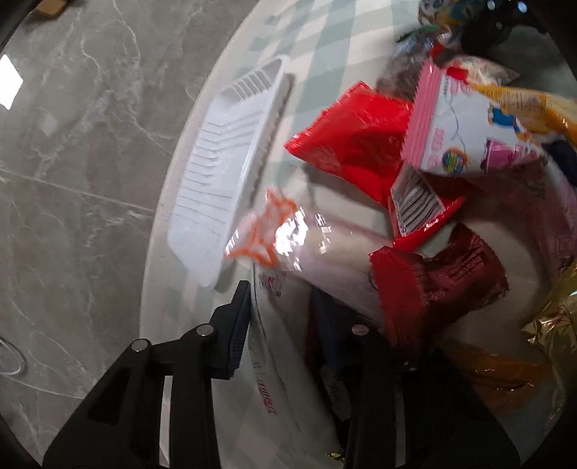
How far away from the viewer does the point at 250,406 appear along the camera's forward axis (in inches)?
5.92

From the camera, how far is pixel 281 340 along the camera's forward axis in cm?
9.2

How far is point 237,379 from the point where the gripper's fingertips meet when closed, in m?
0.119

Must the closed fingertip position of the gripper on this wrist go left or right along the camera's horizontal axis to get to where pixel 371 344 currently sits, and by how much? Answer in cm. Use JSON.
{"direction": "right", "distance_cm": 3.0}

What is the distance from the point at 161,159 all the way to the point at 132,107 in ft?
0.393

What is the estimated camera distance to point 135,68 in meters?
0.260

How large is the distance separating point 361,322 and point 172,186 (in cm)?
37.5

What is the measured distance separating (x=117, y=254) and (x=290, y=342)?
0.383 meters

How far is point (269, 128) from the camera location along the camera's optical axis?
0.222m

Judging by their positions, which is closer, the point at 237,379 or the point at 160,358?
the point at 160,358

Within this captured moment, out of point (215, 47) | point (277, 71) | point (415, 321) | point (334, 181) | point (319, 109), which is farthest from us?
point (215, 47)

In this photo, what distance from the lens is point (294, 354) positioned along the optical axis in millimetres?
88

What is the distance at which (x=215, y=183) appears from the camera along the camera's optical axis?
0.994ft

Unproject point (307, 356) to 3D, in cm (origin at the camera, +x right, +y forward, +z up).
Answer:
(1.1, 8.8, -5.5)

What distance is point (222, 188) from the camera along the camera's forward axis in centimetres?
27.8

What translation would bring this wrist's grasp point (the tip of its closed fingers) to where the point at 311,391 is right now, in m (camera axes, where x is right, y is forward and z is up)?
(0.012, -0.052, -0.035)

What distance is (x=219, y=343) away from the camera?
7.1 centimetres

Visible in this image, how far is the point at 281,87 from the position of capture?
220mm

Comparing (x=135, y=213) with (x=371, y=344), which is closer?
(x=371, y=344)

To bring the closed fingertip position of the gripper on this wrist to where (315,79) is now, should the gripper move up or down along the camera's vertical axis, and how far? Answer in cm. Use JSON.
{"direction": "up", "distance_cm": 18.4}

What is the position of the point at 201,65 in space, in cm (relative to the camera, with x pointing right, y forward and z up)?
(-16.4, 33.6, 33.4)

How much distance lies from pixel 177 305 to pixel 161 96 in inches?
14.73

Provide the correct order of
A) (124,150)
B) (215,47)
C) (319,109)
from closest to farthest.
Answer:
(319,109)
(124,150)
(215,47)

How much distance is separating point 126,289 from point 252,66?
0.488 meters

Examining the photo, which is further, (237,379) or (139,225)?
(139,225)

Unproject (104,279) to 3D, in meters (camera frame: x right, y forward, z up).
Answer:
(-0.331, 0.311, -0.089)

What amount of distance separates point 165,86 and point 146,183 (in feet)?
0.618
